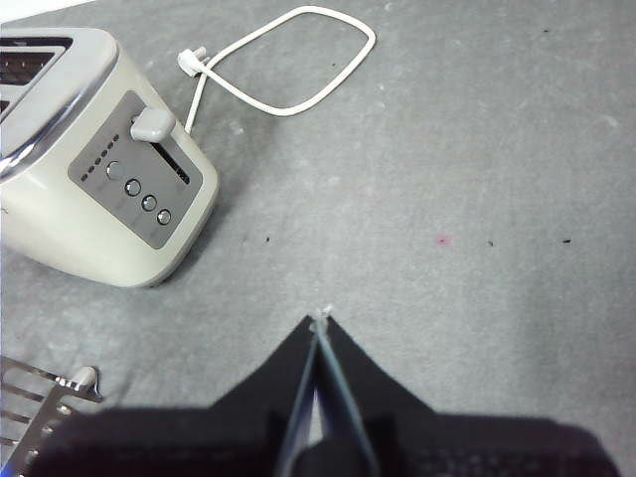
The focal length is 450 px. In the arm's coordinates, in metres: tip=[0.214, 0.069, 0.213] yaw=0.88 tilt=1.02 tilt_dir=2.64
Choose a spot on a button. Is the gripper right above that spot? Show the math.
Button: pixel (115, 170)
Where the gripper would land: (415, 452)
Error right in the picture ~ -0.184 m
Error up in the picture ~ 0.176 m
Picture right, in the arm's axes = (cos(yaw), sin(yaw)) = (cos(0.88), sin(0.88)) = (0.637, 0.771)
Picture up, in the arm's axes = (-sin(yaw), cos(yaw)) = (-0.771, 0.637)
Move = error right * picture right + error up * picture up = -0.184 * (0.637, 0.771) + 0.176 * (-0.771, 0.637) = (-0.253, -0.030) m
Target = tip + move = (0.214, 0.069) + (-0.253, -0.030) = (-0.039, 0.039) m
Length of the move = sqrt((-0.253)**2 + (-0.030)**2) = 0.255 m
Lined up (within 0.02 m)? 0.255 >= 0.02, so no
